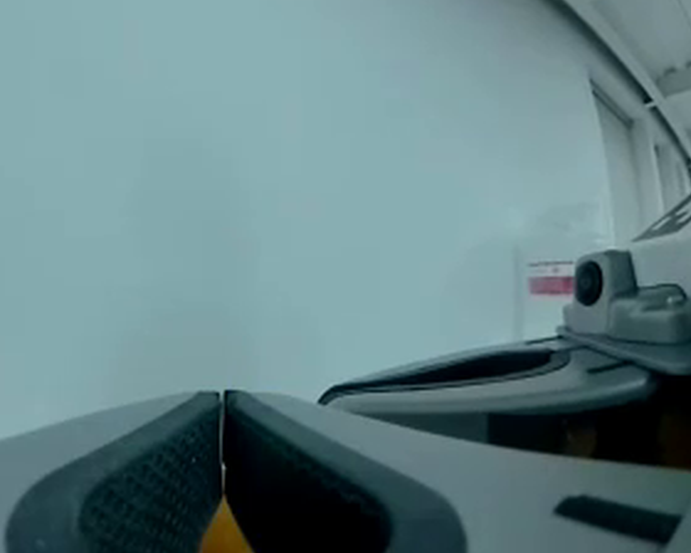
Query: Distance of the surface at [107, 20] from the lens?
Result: 25.5 inches
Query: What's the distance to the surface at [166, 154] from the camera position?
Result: 29.7 inches
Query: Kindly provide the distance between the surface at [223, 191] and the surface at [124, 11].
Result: 21.6 inches
